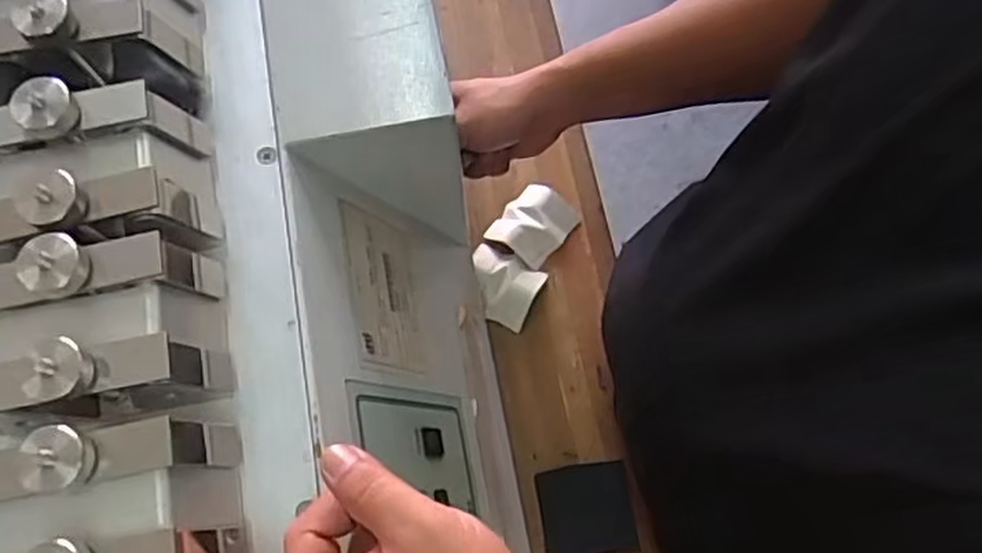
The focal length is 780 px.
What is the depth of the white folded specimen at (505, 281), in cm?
62.5
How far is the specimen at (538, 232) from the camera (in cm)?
64.1
